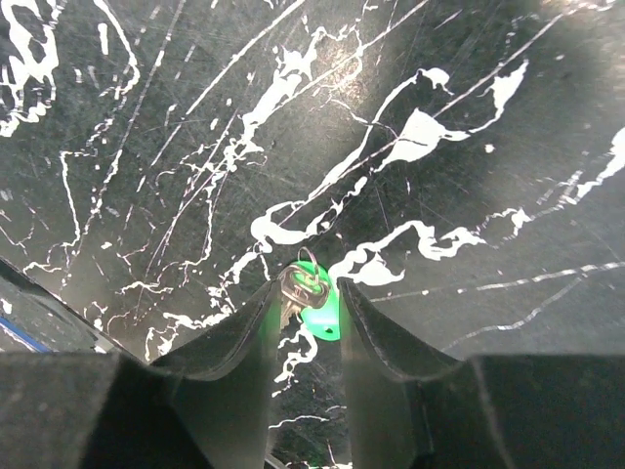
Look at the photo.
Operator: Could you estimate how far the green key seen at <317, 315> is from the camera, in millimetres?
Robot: 189 millimetres
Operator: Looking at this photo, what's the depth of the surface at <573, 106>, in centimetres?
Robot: 10.9 centimetres
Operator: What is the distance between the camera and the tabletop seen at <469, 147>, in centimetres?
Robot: 12.5 centimetres
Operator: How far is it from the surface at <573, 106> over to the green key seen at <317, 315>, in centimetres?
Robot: 13.2 centimetres
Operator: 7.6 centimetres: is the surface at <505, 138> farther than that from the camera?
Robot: yep
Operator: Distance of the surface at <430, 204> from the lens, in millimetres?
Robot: 140 millimetres
